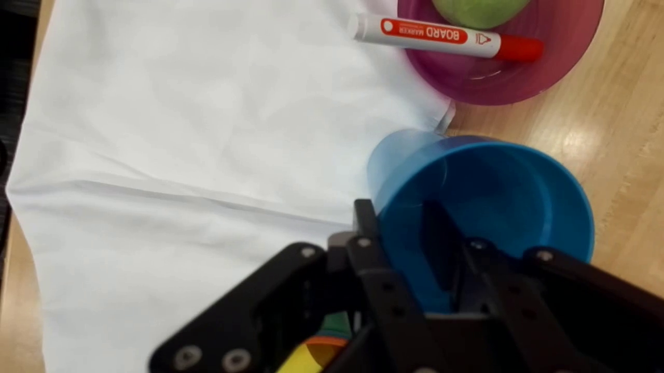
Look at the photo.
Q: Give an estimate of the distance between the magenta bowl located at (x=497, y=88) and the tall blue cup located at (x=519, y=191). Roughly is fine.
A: I'd say 10 cm.
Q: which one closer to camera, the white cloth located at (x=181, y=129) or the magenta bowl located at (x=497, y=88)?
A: That would be the magenta bowl.
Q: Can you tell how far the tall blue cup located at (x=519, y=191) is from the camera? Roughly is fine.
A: Close to 18 cm.
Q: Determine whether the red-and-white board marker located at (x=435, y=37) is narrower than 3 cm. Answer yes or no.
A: yes
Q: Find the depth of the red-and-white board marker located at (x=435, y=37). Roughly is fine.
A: The red-and-white board marker located at (x=435, y=37) sits about 22 cm away.
